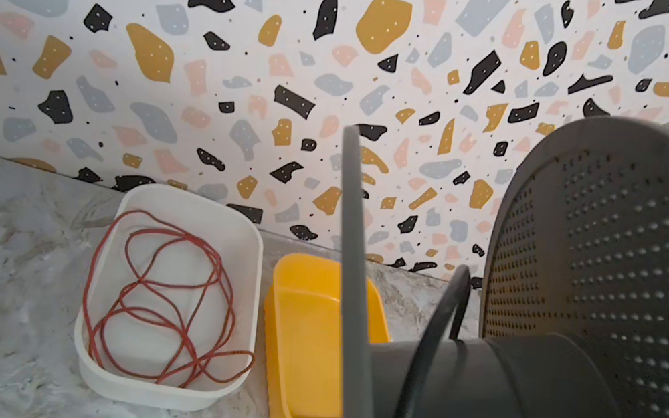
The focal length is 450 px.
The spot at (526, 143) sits 672 millimeters from the camera.
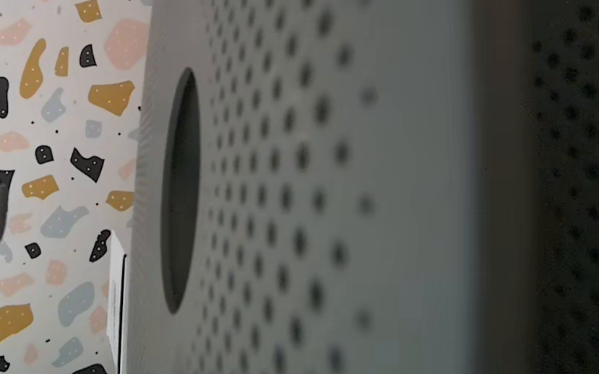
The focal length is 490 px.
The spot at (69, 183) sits 555 millimeters from the camera.
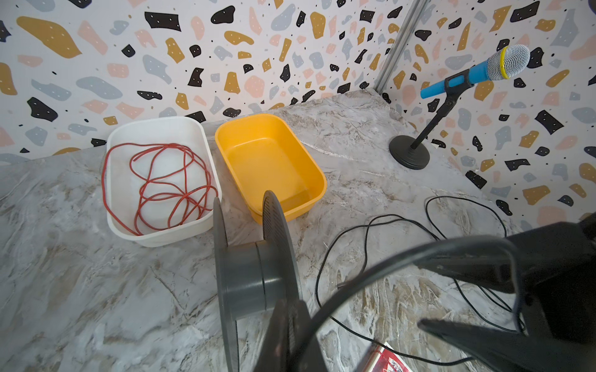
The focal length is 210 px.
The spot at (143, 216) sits 379 millimeters from the camera.
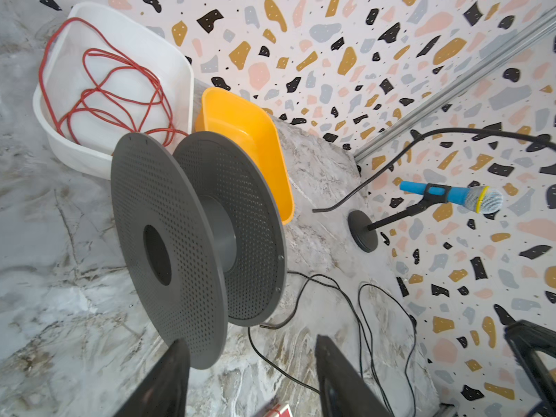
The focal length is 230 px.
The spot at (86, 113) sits 304 millimeters from the camera.
